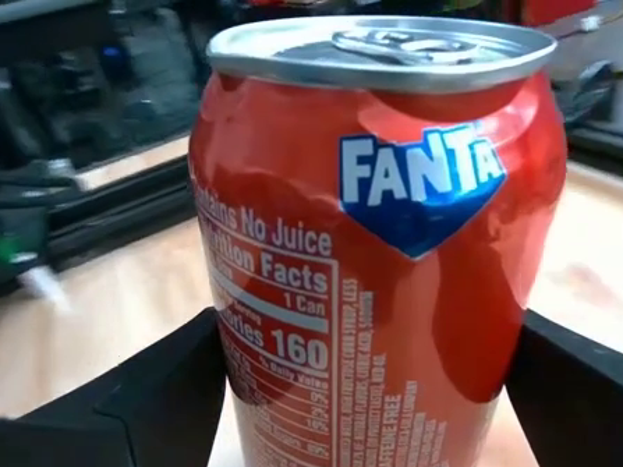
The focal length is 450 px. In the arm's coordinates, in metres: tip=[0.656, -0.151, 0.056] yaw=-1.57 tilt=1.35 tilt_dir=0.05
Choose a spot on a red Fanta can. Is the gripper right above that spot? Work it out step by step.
Red Fanta can: pixel (378, 140)
Where the gripper would land: (399, 452)
Error right in the image ≈ 0.007 m, ignoring height (the point only appears left of the landing spot because of the viewpoint)
Error up in the image ≈ -0.025 m, ignoring height (the point only appears above the landing spot because of the viewpoint)
Image right, in the arm's axes = (cos(yaw), sin(yaw)) = (cos(-1.57), sin(-1.57)) = (0.001, -1.000)
Image up, in the arm's axes = (-sin(yaw), cos(yaw)) = (1.000, 0.001)
Move = error right × image right + error up × image up = 0.007 × (0.001, -1.000) + (-0.025) × (1.000, 0.001) = (-0.025, -0.007) m
Target = tip + move = (0.656, -0.151) + (-0.025, -0.007) = (0.631, -0.158) m
Length of the move = √((-0.025)² + (-0.007)²) = 0.026 m
Lined up (within 0.02 m)? 0.026 ≥ 0.02, so no
